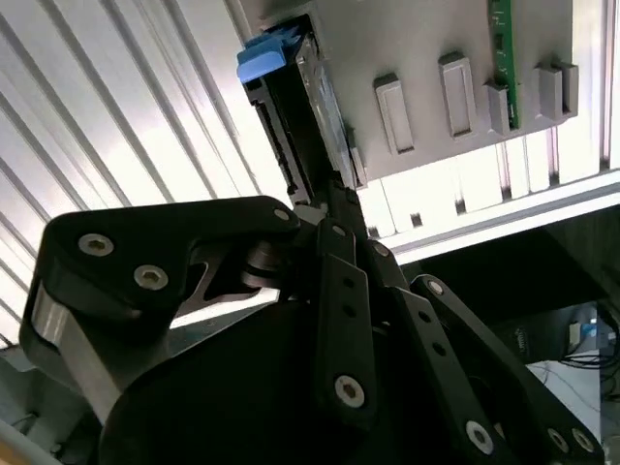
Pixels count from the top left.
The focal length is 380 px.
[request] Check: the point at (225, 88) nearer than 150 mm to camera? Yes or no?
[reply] No
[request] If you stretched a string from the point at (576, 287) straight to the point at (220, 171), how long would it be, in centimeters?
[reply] 110.4
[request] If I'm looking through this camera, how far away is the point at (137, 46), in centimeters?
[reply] 27.4
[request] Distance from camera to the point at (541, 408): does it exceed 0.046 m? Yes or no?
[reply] Yes
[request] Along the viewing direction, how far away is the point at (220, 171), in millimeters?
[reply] 325
